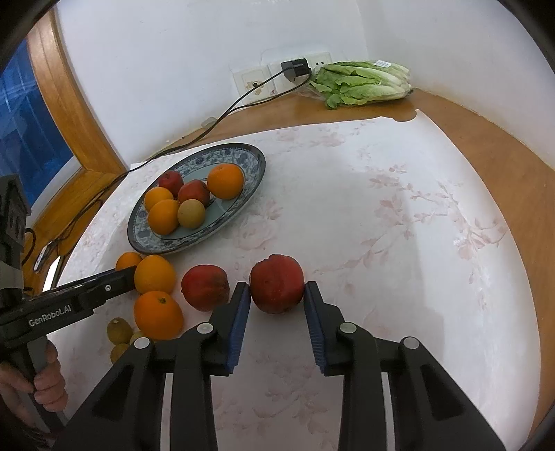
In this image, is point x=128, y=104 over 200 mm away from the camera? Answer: yes
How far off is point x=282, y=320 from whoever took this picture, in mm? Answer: 122 mm or so.
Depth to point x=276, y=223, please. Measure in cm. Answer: Roughly 17.5 cm.
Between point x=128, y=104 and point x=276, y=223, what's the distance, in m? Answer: Close to 0.464 m.
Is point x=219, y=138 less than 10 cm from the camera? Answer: no
